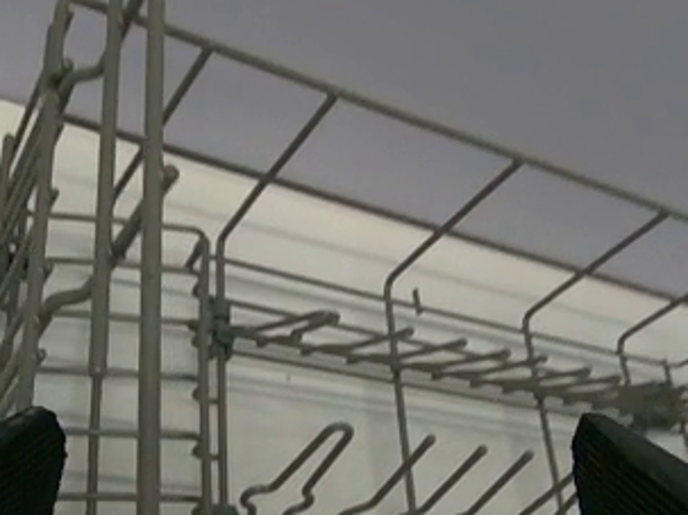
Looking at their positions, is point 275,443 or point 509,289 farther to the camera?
point 509,289

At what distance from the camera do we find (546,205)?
2.098 ft

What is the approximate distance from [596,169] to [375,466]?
0.262 metres

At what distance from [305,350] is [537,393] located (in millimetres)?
171

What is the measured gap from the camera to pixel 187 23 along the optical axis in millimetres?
475

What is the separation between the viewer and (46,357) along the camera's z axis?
42.6 centimetres

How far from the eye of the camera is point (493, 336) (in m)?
0.606

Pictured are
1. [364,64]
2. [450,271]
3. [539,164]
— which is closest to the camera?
[539,164]

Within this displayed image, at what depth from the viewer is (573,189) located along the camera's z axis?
2.059 ft

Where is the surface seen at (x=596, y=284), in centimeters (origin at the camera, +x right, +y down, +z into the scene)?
(20.4, 2.3, 71.9)

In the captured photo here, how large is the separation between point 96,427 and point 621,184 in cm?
39.8

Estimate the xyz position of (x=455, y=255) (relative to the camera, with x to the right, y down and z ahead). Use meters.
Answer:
(0.080, -0.001, 0.638)

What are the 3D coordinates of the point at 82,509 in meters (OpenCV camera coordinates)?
(-0.119, 0.115, 0.397)

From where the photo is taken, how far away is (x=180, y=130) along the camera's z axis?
537mm

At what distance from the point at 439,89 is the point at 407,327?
0.473 ft

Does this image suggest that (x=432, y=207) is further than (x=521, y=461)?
Yes

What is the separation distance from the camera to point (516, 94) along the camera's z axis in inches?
21.35

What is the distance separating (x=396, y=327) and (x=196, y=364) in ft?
0.448

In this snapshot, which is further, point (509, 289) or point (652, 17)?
point (509, 289)

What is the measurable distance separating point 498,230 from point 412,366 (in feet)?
0.555

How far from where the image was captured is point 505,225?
652 millimetres

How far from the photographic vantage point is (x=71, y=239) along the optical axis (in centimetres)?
46.9

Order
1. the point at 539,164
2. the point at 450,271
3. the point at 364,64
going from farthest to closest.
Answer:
1. the point at 450,271
2. the point at 364,64
3. the point at 539,164
